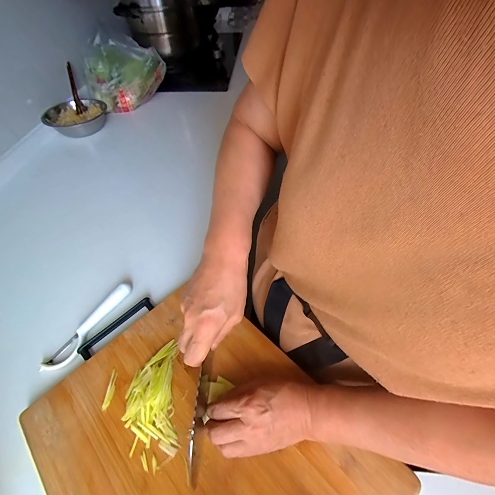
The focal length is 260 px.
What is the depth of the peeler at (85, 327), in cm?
40.9
